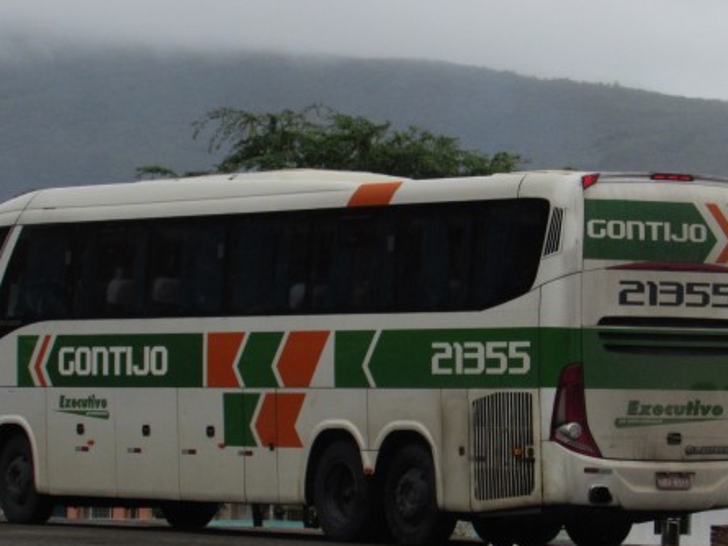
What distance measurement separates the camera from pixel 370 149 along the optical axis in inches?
2449

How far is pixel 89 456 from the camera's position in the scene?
26.7m

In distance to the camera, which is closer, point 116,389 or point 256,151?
point 116,389

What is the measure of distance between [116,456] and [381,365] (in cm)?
452

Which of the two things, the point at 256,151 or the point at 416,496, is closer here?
the point at 416,496

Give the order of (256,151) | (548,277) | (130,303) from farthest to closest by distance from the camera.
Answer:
(256,151) > (130,303) > (548,277)

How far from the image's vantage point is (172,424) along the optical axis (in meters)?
25.7

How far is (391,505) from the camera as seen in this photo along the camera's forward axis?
76.6 feet

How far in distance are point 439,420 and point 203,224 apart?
417 centimetres

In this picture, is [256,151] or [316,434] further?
[256,151]

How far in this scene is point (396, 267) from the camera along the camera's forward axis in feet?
75.7

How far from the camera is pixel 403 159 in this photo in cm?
6212

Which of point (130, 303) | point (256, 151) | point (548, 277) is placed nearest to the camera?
point (548, 277)

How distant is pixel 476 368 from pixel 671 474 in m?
2.09

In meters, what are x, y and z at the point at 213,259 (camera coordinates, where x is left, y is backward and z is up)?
(1.63, -25.14, 0.15)

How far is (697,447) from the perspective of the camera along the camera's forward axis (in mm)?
22152

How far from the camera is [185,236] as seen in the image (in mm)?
25553

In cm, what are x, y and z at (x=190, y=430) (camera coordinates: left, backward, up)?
(190, -2551, -173)

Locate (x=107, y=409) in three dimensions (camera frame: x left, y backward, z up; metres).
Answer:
(2.92, -26.47, -1.56)

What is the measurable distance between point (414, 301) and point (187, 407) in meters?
3.78

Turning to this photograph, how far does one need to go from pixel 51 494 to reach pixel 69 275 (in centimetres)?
263

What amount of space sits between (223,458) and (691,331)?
5752 mm

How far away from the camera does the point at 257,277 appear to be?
24615 millimetres
